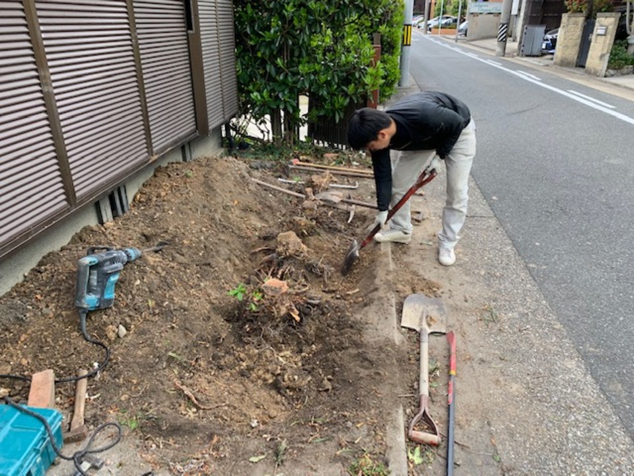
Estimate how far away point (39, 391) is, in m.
2.377
